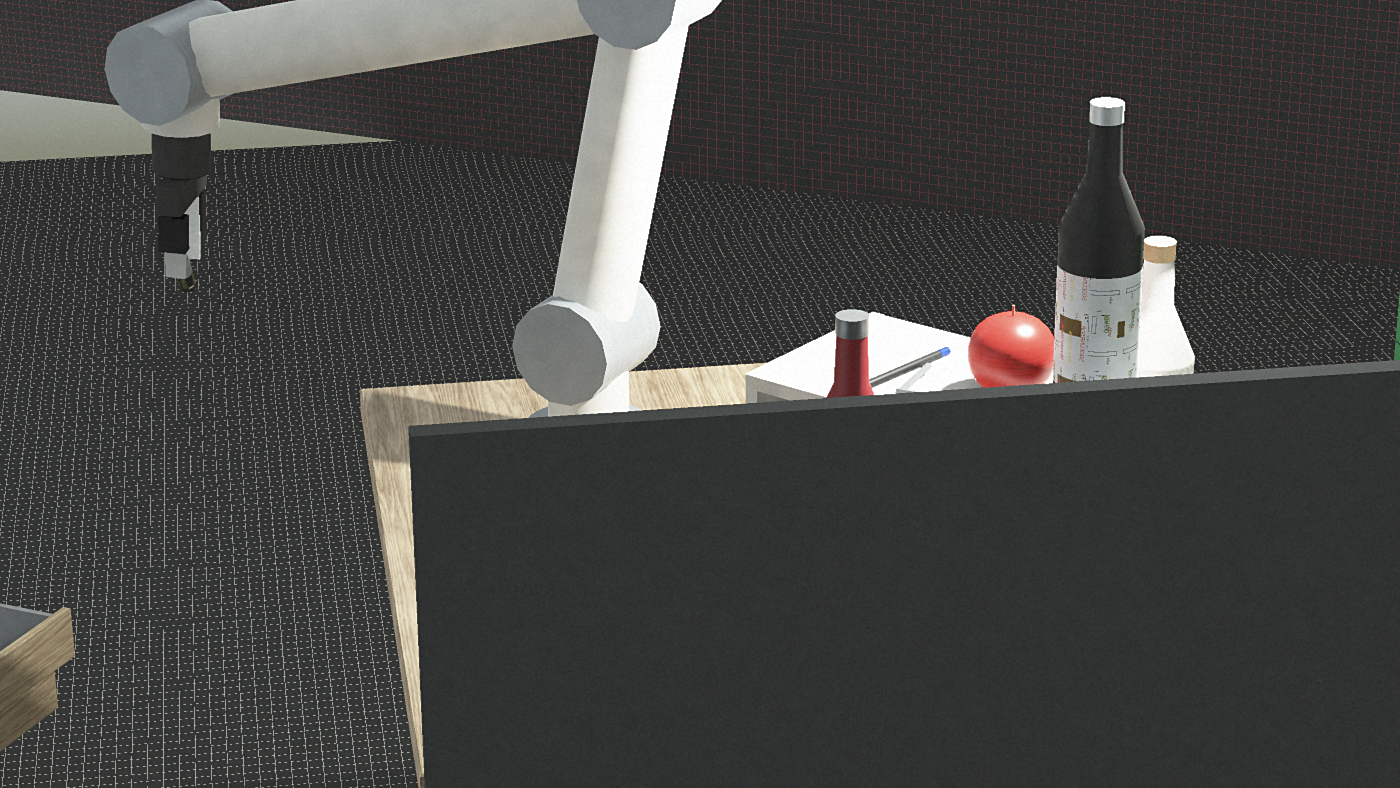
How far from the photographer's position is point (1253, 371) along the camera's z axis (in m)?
2.26

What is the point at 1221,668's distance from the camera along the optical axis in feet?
7.66

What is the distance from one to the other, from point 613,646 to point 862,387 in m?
0.55

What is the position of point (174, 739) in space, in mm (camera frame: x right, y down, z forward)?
(-778, 511, 4559)

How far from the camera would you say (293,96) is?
7379 mm

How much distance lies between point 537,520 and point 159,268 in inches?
173.95

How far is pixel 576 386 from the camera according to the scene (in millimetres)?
3094

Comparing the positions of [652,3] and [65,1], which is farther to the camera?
[65,1]

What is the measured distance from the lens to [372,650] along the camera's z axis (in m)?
4.83

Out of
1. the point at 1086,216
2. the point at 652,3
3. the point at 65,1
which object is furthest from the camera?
the point at 65,1

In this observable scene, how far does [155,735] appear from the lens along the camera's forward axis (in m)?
4.57

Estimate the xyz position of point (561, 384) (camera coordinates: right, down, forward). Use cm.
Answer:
(-13.9, -1.0, 310.1)

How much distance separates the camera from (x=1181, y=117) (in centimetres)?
650.6

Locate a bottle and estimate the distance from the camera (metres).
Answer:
[1099, 263], 2.719 metres

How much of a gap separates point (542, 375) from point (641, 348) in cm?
10.8

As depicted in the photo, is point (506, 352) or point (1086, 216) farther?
point (506, 352)

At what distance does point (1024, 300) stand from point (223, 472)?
173.5cm

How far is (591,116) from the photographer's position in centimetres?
300.7
